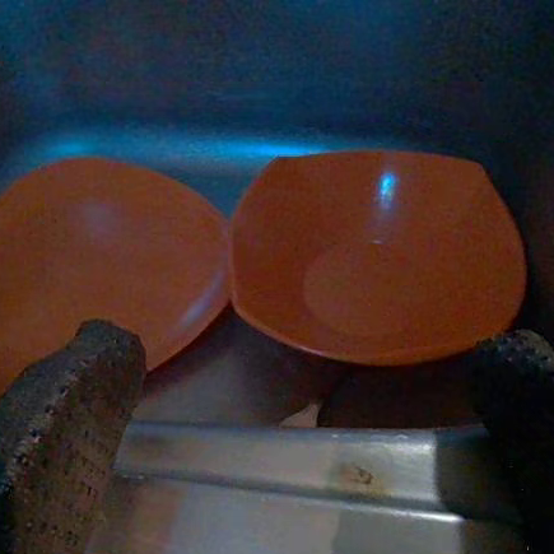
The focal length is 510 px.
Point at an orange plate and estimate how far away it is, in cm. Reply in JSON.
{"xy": [375, 257], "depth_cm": 36.2}
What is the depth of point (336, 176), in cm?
37.5
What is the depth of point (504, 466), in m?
0.09
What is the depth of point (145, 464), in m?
0.10
